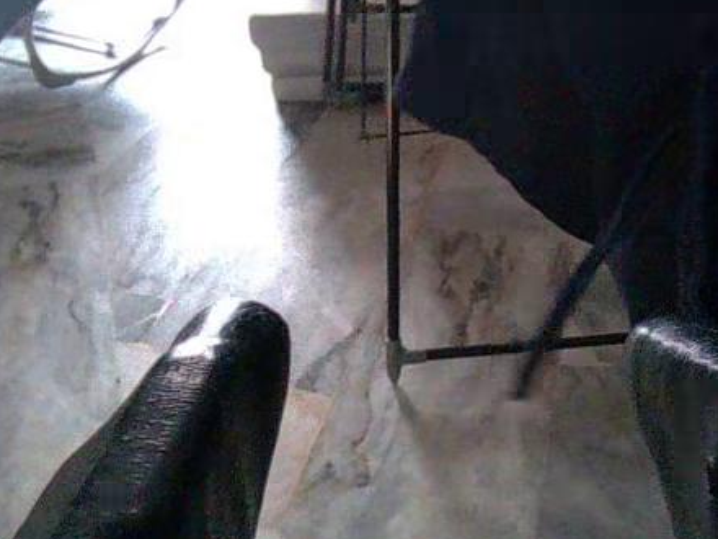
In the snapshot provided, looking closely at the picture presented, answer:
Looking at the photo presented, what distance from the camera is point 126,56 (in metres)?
1.600

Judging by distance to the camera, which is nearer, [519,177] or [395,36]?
[519,177]

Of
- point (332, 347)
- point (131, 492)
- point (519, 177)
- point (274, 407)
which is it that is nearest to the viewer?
point (131, 492)

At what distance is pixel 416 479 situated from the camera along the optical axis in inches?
32.39

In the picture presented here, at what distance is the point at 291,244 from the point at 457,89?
722 millimetres

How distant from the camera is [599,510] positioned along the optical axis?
0.797 metres

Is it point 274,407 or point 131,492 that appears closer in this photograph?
point 131,492

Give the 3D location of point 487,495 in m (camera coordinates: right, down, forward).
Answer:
(0.160, 0.284, 0.809)

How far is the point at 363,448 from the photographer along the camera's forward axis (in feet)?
2.806

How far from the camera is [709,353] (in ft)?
0.253

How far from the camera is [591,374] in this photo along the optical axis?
957 millimetres

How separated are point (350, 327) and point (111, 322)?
13.66 inches

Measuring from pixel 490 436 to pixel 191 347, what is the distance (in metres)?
0.844

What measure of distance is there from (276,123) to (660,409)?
140.4 centimetres

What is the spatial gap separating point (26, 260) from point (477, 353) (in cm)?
72.0

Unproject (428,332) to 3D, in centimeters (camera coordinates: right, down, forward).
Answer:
(10.7, 9.7, 101.2)

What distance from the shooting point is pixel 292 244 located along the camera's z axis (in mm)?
1150

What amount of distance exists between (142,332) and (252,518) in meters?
0.953

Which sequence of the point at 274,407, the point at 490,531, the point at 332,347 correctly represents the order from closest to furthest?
the point at 274,407 < the point at 490,531 < the point at 332,347

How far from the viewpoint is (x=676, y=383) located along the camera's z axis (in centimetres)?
8.2

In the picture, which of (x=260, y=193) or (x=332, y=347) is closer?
(x=332, y=347)

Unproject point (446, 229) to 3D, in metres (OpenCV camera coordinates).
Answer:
(0.159, -0.072, 1.206)

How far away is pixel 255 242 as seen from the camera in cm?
114.9
